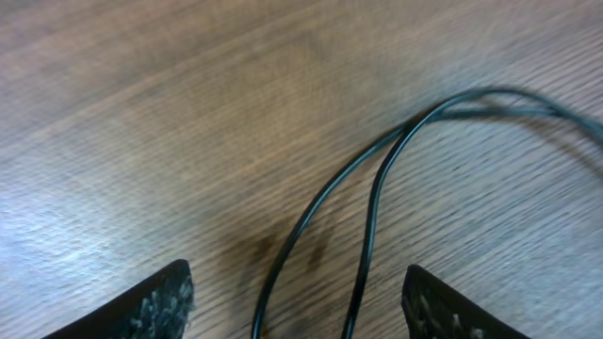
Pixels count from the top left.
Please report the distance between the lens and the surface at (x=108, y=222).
11.3 centimeters.
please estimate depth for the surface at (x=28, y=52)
11.5 centimeters.
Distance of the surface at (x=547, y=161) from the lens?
13.9 centimeters.
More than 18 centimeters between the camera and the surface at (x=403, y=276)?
Nope.
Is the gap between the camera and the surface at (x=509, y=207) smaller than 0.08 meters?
Nope.
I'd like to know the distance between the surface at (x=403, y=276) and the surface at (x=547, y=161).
8.7 centimeters.
